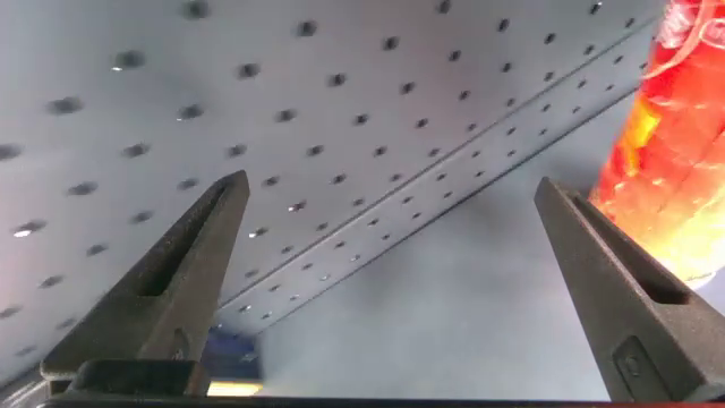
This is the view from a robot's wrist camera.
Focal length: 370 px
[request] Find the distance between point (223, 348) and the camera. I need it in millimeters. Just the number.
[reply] 238
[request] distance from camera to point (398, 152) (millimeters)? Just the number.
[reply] 196
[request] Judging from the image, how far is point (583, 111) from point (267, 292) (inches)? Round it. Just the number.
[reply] 9
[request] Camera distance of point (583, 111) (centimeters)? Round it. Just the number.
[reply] 25
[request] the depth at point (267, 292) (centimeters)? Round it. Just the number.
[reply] 24
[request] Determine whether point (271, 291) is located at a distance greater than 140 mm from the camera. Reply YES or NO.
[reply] YES.
